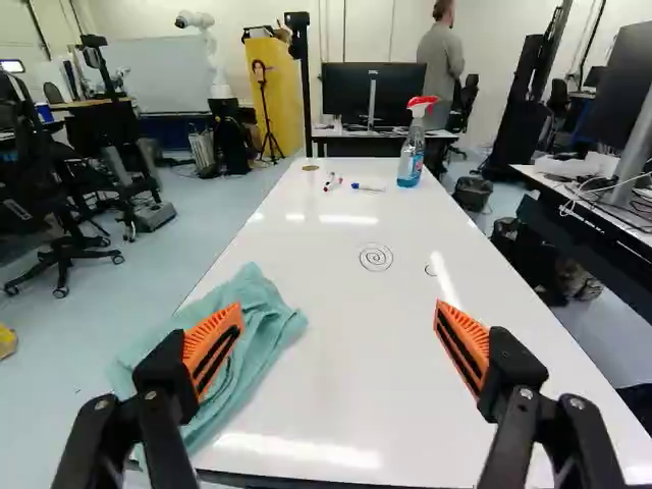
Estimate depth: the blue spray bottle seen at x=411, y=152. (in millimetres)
approx. 792 millimetres
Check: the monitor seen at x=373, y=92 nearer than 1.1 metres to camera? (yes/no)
no
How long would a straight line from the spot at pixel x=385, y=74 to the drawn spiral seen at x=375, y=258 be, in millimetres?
approx. 1771 millimetres
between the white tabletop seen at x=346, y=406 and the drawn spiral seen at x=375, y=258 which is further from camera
the drawn spiral
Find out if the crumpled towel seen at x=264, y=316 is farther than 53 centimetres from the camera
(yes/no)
no
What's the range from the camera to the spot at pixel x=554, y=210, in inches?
approx. 33.9 inches
